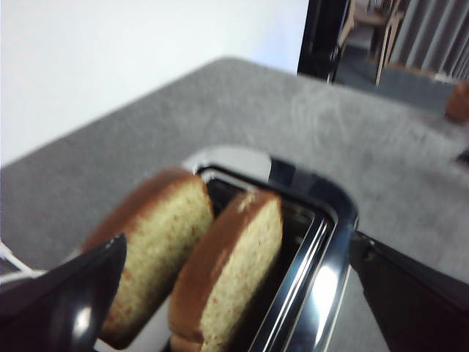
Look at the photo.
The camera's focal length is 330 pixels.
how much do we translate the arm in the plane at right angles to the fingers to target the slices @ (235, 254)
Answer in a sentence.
Translate 0.002 m left and 0.028 m down.
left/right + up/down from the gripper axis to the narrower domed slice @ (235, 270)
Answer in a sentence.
It's 0.002 m left and 0.040 m down.
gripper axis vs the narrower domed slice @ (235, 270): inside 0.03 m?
no
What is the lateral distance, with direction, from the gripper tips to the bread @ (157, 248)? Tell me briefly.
Probably 0.051 m left.
